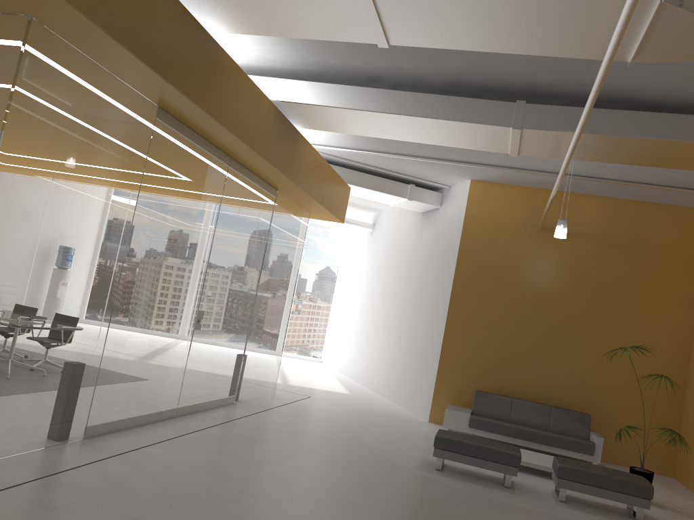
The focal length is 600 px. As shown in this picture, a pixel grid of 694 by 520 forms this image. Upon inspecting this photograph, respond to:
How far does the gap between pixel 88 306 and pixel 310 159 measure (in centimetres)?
441

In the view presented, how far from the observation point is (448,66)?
260 inches

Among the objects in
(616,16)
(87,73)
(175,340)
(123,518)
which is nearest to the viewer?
(123,518)

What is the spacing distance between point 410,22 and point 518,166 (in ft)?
17.5

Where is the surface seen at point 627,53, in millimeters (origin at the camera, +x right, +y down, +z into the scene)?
(2270, -1671, 4868)

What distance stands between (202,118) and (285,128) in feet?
6.32

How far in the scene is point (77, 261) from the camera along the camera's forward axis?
5.18 metres

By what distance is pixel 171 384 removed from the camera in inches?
280

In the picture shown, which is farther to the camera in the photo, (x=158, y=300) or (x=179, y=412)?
(x=179, y=412)

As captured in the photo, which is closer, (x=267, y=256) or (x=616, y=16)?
(x=616, y=16)

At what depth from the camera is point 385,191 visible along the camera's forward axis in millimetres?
11929

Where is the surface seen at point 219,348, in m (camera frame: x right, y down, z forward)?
(-1.74, 1.21, 8.19)

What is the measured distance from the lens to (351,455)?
7.08 metres

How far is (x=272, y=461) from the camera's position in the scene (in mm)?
6146

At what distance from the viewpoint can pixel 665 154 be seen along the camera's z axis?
6772 mm

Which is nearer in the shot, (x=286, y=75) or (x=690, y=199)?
(x=286, y=75)

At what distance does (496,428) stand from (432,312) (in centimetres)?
276

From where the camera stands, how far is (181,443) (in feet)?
20.2

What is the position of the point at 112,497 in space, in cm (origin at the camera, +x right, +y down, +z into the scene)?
(-169, 172, 433)

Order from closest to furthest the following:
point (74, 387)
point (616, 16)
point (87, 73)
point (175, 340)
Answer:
point (616, 16), point (87, 73), point (74, 387), point (175, 340)

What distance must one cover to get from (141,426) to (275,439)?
154 cm

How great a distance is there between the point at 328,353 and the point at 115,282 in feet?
41.7

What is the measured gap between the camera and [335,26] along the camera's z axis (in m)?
5.35
